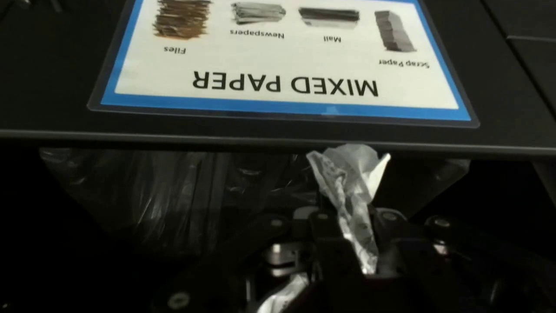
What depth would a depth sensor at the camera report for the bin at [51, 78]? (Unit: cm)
22.9 centimeters
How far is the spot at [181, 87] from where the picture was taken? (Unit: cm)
23.9 centimeters
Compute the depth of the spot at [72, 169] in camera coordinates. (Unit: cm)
29.3 centimeters
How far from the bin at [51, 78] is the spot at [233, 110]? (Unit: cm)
13.2 centimeters
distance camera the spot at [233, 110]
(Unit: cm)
23.4 centimeters
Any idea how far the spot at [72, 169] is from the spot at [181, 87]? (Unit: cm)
14.3 centimeters
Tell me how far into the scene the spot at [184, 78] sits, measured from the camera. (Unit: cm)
24.4 centimeters
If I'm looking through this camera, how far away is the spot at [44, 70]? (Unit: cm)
23.2 centimeters
